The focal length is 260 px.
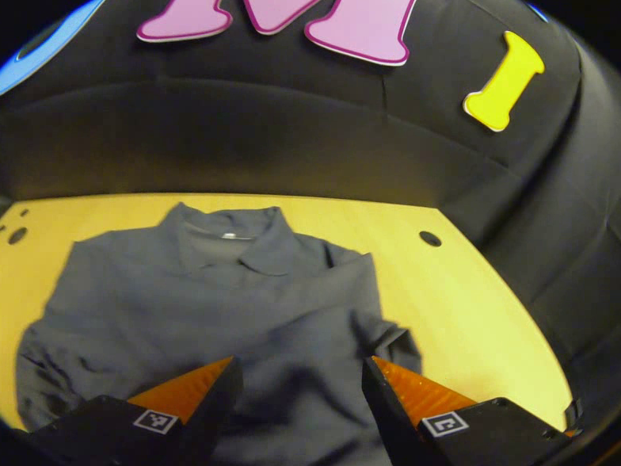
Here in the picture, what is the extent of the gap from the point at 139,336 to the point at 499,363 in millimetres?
486

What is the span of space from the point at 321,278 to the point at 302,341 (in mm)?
108

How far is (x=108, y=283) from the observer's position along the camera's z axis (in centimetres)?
24.7

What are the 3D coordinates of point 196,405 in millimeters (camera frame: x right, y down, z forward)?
(-48, 80, 75)

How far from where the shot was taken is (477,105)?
328 millimetres

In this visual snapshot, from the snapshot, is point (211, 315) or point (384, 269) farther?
point (384, 269)

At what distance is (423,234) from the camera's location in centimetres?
50.0

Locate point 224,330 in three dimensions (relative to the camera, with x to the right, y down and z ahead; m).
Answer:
(-0.092, 0.118, 0.242)

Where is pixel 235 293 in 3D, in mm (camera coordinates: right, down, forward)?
(-91, 82, 290)

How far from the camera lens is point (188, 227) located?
35.1 centimetres

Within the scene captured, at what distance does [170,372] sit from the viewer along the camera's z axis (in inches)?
7.26

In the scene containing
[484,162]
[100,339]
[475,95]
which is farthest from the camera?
[484,162]

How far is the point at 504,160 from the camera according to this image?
45.6cm

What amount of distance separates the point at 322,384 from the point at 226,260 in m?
0.220

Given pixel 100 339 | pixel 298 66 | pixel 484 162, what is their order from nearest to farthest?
pixel 100 339 → pixel 298 66 → pixel 484 162

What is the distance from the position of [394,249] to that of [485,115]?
353 mm

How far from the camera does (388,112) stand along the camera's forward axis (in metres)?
0.347

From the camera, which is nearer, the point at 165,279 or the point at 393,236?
the point at 165,279

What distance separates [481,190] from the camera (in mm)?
535

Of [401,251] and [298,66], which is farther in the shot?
[401,251]

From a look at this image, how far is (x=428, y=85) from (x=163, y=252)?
48.7cm

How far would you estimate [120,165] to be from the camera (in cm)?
33.1

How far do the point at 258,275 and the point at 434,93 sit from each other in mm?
416
